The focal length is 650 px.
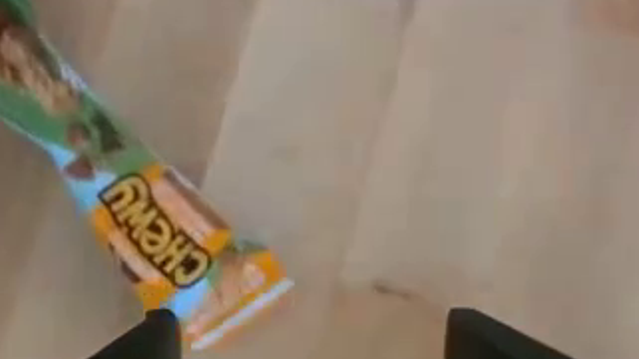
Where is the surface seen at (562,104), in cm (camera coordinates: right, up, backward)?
(7.0, 2.1, -19.8)

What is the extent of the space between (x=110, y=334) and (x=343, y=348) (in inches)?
2.70

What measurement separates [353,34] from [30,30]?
93 millimetres

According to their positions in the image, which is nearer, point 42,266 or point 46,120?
point 46,120

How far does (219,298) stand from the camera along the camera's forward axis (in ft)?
0.58

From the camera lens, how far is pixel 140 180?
0.557 ft

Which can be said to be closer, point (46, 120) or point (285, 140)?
point (46, 120)

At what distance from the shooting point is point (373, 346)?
185 mm

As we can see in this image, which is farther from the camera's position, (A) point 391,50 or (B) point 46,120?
(A) point 391,50

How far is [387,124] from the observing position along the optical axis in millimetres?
197

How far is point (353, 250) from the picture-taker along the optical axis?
190 mm

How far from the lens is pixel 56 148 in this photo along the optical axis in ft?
0.54

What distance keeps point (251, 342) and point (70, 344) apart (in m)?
0.05

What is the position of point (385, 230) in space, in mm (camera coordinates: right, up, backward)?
(19, -15, -191)

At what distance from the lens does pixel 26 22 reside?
0.575 ft

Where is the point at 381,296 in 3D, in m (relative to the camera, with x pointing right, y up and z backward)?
(0.017, -0.034, -0.187)

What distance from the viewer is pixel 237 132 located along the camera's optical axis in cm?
19.7

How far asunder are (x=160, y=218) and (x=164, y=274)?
1.5 centimetres

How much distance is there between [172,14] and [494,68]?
0.326 ft

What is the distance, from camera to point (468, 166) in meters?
0.19

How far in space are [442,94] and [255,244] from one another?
0.07m
